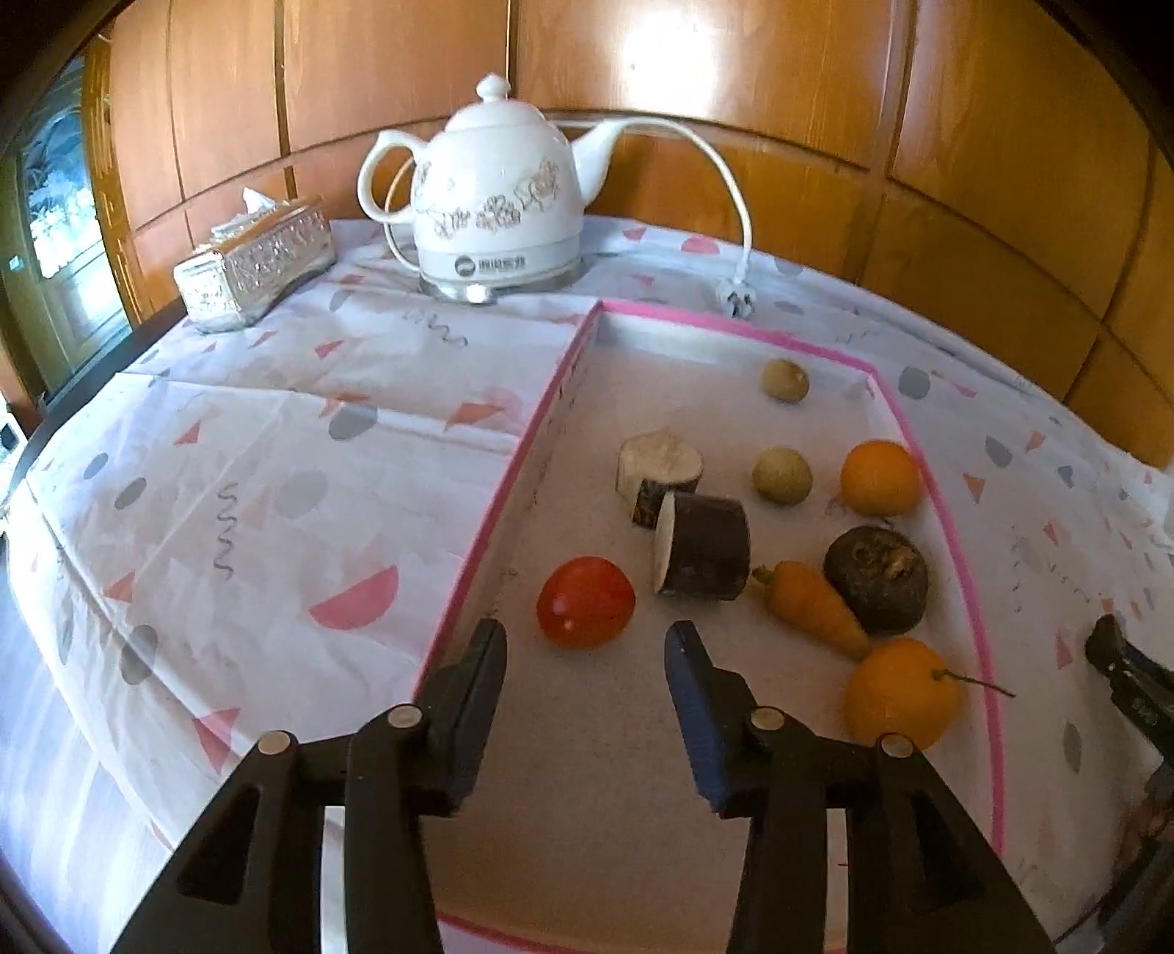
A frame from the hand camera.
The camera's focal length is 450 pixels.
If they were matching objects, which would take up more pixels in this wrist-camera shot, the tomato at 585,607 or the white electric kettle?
The tomato.
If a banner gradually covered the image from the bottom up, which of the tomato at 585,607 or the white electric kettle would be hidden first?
The tomato.
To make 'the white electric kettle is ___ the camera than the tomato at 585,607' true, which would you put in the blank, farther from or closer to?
Farther from.
